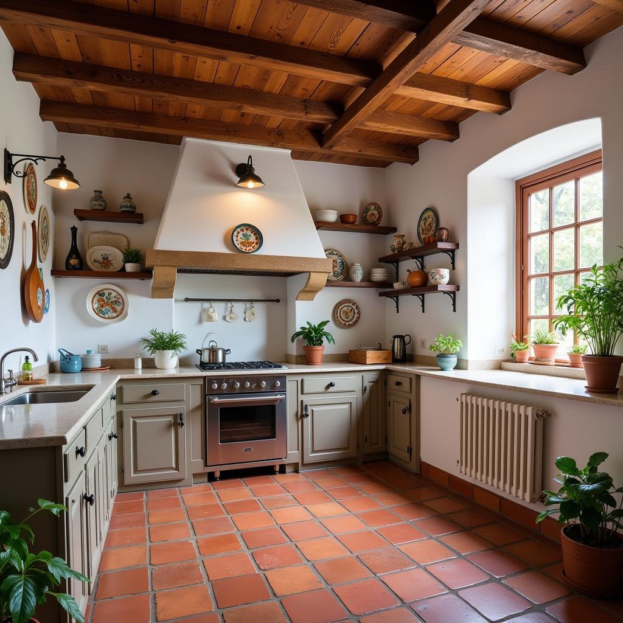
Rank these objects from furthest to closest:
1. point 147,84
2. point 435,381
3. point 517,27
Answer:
1. point 435,381
2. point 147,84
3. point 517,27

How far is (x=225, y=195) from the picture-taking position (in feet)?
12.0

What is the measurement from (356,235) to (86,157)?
8.00 ft

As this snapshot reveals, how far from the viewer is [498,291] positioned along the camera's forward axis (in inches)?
140

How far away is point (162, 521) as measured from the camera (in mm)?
2805

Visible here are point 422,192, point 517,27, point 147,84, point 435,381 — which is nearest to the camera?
point 517,27

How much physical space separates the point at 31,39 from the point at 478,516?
3.72m

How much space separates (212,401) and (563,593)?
2334mm

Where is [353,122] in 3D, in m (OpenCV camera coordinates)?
(0.29, -1.32, 3.24)

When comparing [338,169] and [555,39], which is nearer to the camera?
[555,39]

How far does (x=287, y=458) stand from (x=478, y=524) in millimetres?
1479

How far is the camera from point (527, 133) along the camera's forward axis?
2969 mm

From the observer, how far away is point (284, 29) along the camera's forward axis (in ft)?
8.06

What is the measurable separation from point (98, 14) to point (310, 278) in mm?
2217

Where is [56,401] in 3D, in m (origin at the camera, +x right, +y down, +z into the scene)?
(-1.38, 0.49, 2.51)

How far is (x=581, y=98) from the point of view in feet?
8.57

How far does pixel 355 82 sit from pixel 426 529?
8.75 ft

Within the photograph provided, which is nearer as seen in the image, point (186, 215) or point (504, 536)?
point (504, 536)

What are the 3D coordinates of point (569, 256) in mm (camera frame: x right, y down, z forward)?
(1722, -367, 3104)

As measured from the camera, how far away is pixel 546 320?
3305 millimetres

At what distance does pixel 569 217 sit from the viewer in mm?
3117

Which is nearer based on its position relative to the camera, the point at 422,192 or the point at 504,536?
the point at 504,536

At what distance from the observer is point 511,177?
11.7 feet
